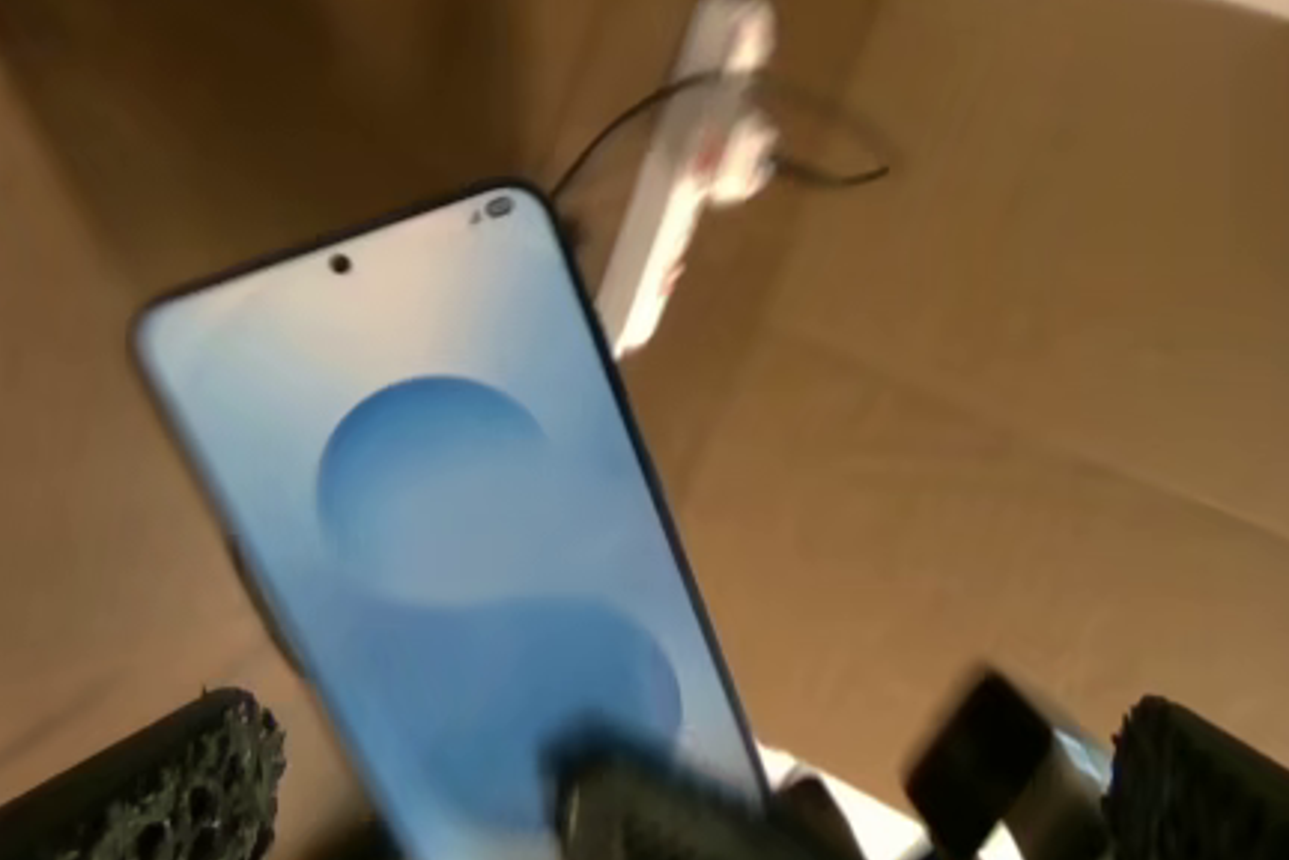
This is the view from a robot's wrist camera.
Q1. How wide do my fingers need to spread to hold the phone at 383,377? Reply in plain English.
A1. The phone at 383,377 is approximately 74 millimetres in width.

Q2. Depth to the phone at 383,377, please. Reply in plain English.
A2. The distance from the camera to the phone at 383,377 is 171 millimetres.

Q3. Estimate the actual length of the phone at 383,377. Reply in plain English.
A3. End to end, the phone at 383,377 spans about 109 millimetres.

